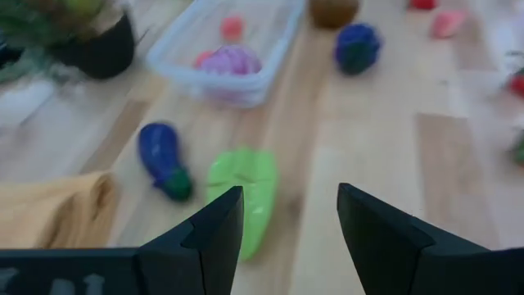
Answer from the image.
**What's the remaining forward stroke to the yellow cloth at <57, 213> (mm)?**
52 mm

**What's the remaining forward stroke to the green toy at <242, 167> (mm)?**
71 mm

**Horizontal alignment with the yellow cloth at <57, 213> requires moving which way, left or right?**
Left

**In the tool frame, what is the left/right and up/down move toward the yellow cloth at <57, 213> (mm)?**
Left: 147 mm / down: 43 mm

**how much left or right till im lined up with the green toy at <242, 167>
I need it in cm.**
Left: 2.5 cm

